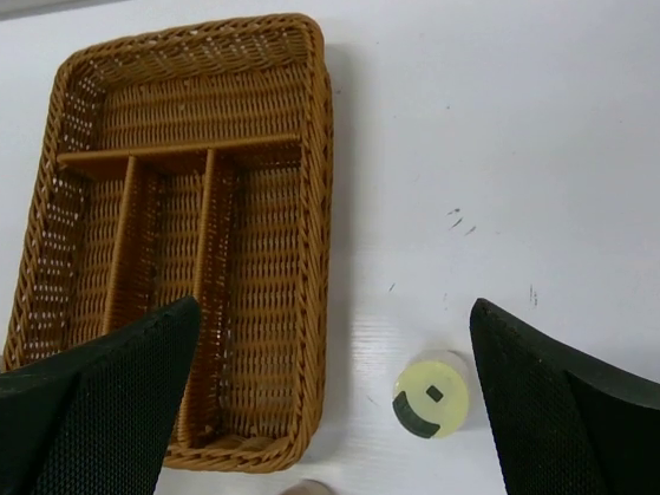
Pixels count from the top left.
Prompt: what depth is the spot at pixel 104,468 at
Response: 95 mm

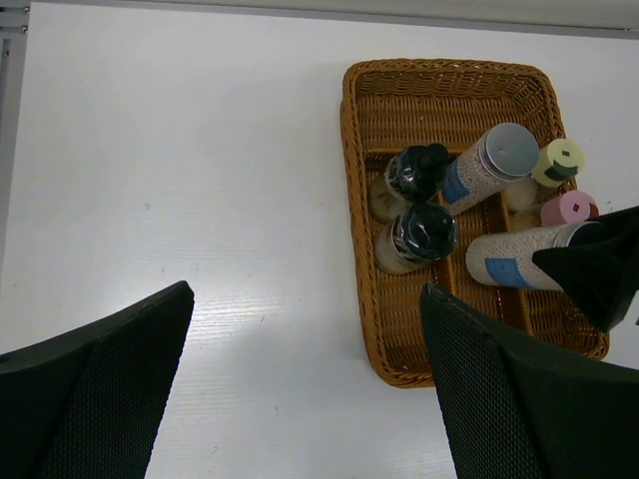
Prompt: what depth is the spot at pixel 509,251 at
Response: 382 mm

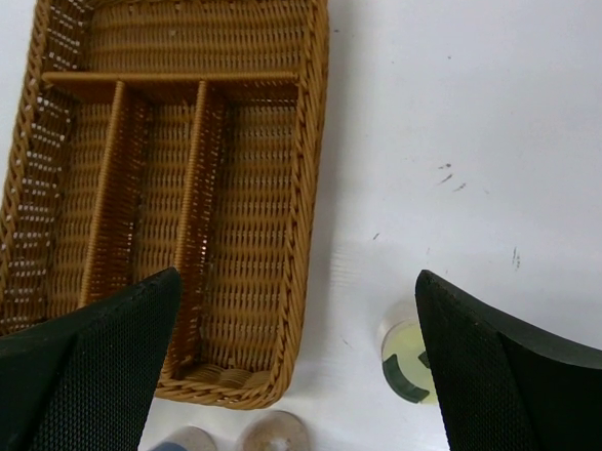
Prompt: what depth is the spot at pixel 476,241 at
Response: 338 mm

